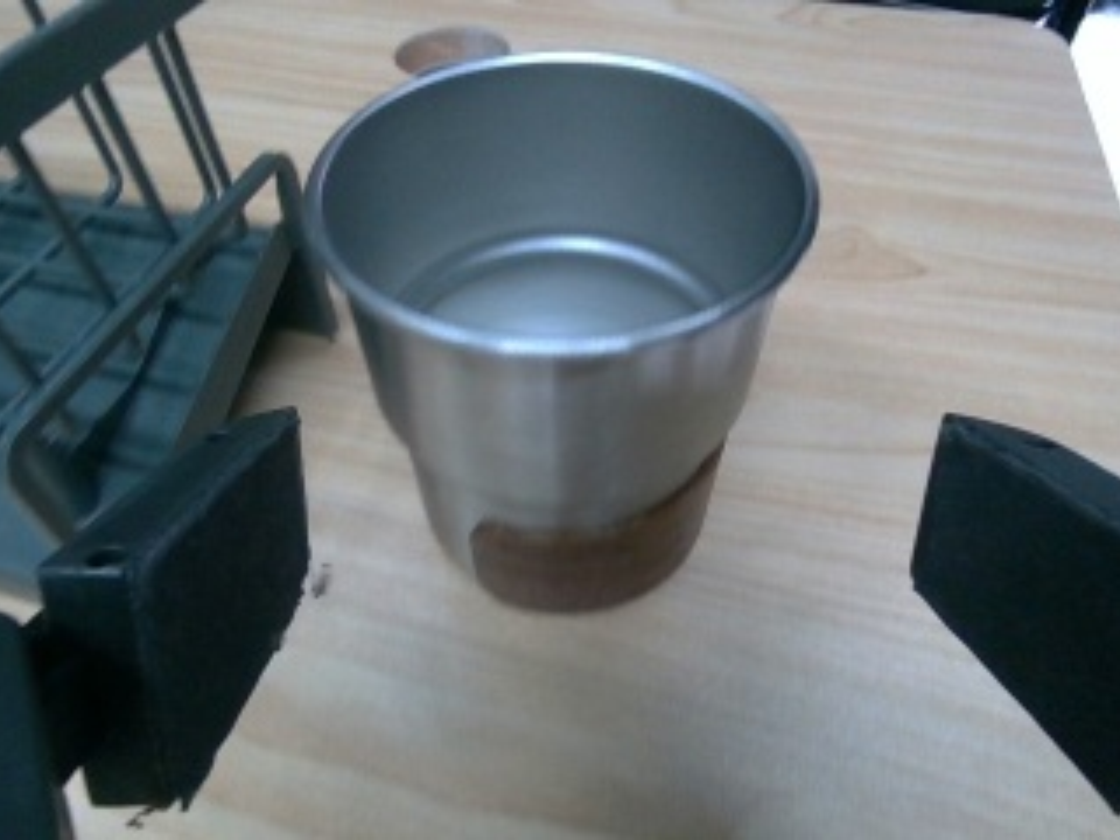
1. What's the distance to the cup from the camera position?
About 15.3 cm.
2. How wide must the gripper open to fit around the cup?
About 7.1 cm.
